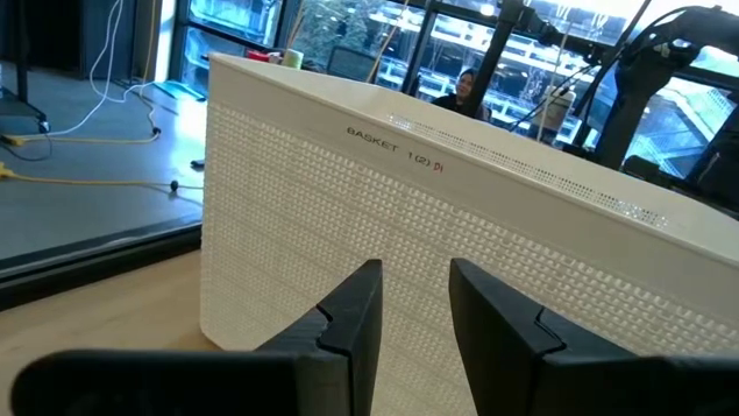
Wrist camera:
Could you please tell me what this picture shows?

A pair of black gripper fingers is in front of a large off-white textured basket on a wooden surface, with a room and large windows behind it.

is the basket wall located at (464, 231) closer than 10 cm to the camera
True or false?

False.

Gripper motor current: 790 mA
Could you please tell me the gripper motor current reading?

The gripper motor current reading is 790 mA.

Distance, the spot at (602, 276) to the basket wall located at (464, 231)?

6.1 cm.

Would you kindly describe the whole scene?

A large off-white basket with a textured side stands on a light wooden surface, with two black gripper fingers in front of it. Behind it are black robotic equipment, a grey floor with white and yellow cables, and large windows. A person is partly visible in the background.

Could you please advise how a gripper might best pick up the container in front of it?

Grip its top rim gently.

